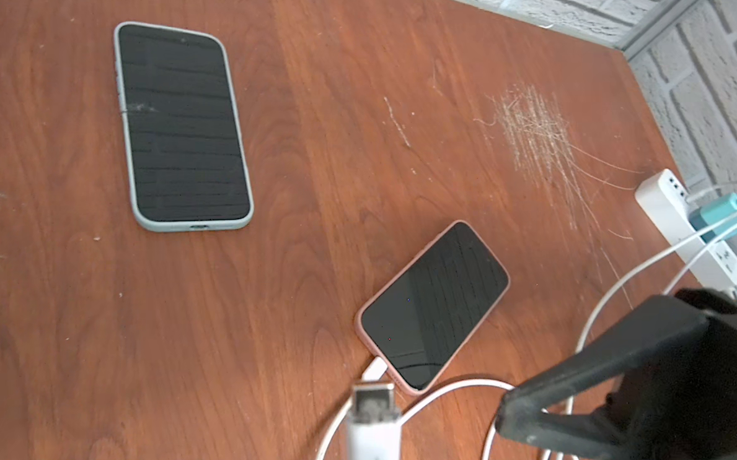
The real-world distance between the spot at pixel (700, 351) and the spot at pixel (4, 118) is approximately 37.1 centimeters.
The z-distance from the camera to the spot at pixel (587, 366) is 13.9 centimeters.
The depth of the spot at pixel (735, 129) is 63.7 centimeters.
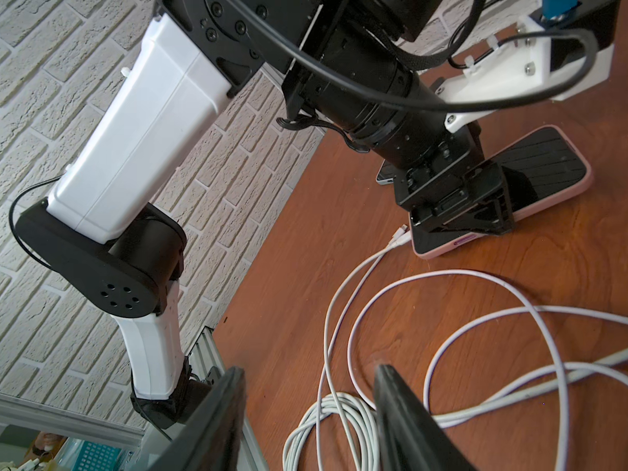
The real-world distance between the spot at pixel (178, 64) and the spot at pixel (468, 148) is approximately 20.4 centimeters.
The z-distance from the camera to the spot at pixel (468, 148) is 18.9 centimeters.
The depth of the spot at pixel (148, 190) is 22.0 centimeters.
